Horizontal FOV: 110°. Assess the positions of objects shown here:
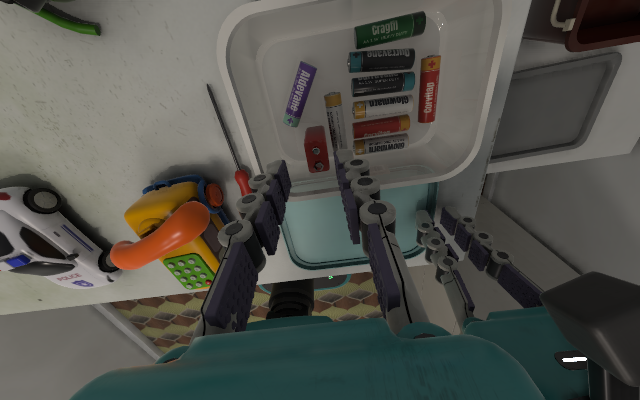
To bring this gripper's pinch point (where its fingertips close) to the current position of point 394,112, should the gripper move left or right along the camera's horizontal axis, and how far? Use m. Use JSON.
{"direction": "right", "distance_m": 0.069}

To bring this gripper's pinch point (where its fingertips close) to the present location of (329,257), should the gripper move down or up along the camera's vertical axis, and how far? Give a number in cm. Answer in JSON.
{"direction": "down", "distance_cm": 8.9}

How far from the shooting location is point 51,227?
234mm

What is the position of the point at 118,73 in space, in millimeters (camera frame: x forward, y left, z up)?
(185, 166, 104)

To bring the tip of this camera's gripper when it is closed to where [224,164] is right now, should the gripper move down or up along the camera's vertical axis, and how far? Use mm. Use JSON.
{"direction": "up", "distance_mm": 24}

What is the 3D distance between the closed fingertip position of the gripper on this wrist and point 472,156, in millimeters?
129

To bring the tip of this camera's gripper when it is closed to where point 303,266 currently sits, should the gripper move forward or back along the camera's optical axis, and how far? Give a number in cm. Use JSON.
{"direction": "forward", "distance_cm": 15.4}

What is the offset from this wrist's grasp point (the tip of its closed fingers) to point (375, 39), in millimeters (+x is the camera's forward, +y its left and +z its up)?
(14, -46, 104)

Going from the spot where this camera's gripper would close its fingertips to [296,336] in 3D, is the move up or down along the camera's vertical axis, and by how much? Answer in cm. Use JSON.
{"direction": "down", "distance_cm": 4.1}

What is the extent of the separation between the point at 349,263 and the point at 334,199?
4.07 inches

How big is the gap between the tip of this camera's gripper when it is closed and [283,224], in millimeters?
132

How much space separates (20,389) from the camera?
1128mm

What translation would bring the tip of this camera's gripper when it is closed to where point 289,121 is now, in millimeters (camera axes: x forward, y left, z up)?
(42, 20, 55)

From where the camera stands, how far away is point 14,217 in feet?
0.707

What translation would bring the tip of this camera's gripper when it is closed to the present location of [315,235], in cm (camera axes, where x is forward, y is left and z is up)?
(12.9, 0.0, -5.6)

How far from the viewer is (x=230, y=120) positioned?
8.10 inches

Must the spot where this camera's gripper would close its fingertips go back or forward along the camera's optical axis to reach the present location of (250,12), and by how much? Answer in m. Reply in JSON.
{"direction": "back", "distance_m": 0.023}

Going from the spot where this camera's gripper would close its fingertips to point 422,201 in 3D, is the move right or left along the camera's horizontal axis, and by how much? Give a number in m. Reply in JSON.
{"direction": "right", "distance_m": 0.122}

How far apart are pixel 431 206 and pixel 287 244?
0.585ft

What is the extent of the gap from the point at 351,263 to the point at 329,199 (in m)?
0.105
